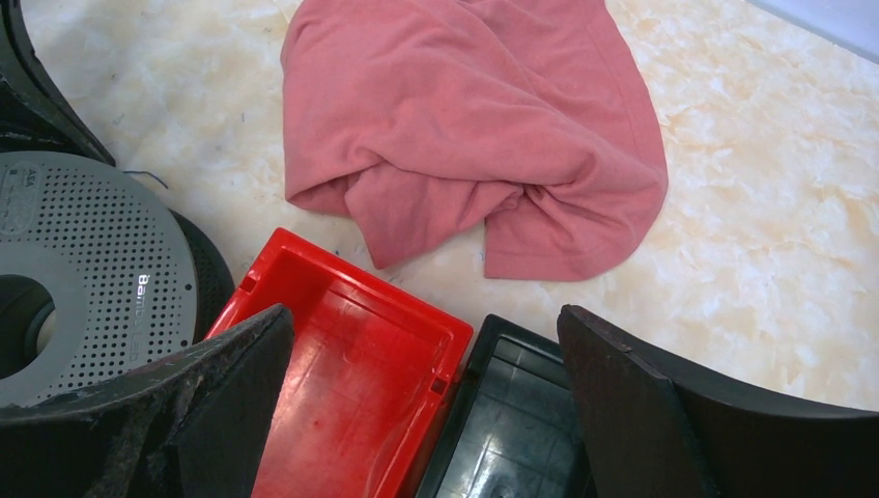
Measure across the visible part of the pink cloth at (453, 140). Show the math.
True span ~ 29.1 cm
Endpoints: (284, 140), (660, 140)
Span in the image = 660 - 284 = 376 px
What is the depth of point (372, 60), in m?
0.292
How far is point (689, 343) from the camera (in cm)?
32.2
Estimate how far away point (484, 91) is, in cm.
30.4
